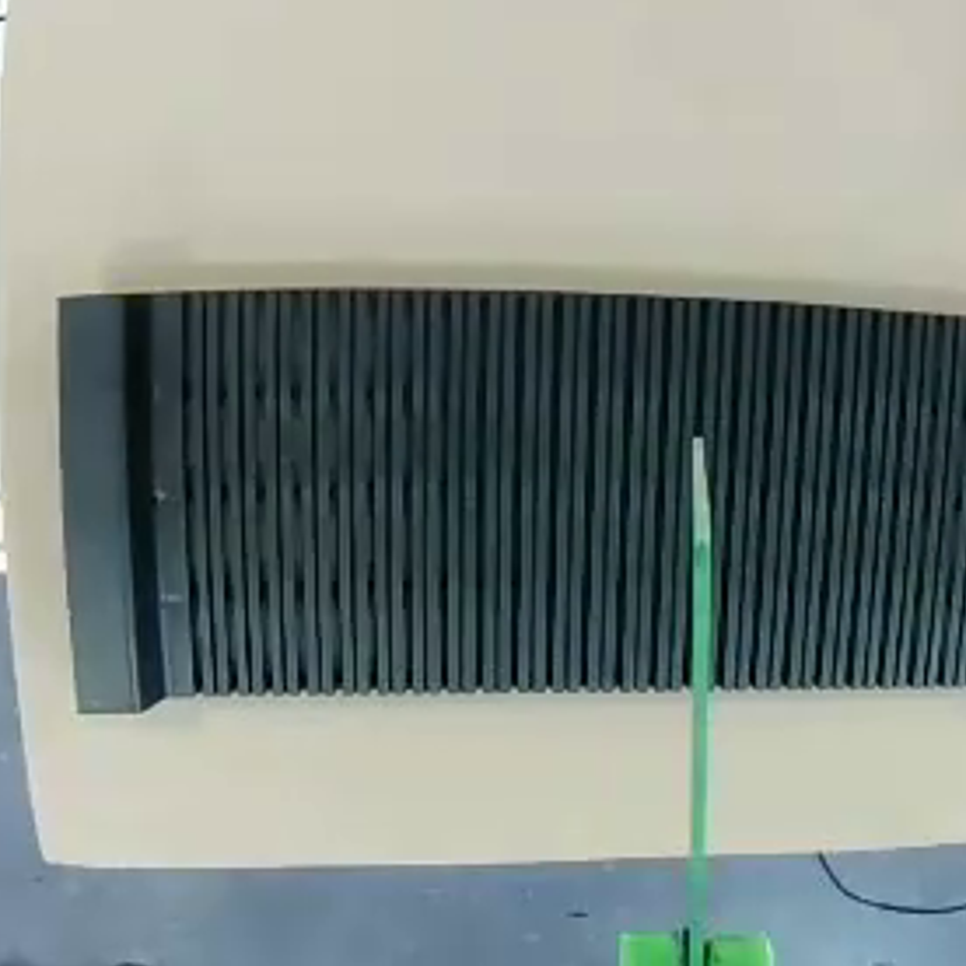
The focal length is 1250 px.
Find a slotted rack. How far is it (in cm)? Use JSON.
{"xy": [355, 498], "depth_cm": 52.3}
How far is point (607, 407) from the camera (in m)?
0.534
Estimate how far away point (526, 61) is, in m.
0.502
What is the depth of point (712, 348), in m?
0.534
